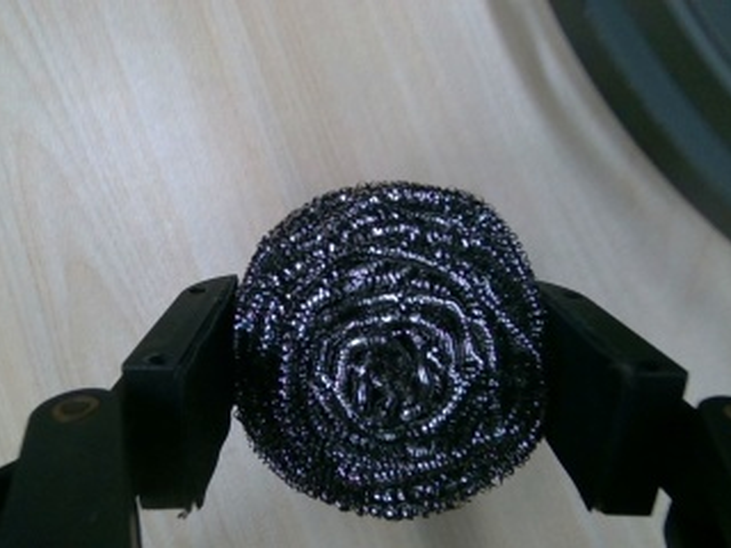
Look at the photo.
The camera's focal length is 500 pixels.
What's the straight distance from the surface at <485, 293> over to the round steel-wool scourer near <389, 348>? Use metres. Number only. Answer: 0.015
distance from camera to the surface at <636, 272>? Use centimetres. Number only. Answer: 15.2
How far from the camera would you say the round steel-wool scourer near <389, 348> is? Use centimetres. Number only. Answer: 6.6
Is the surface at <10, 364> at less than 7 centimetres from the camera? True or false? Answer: false
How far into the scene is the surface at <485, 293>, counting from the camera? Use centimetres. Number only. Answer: 6.9
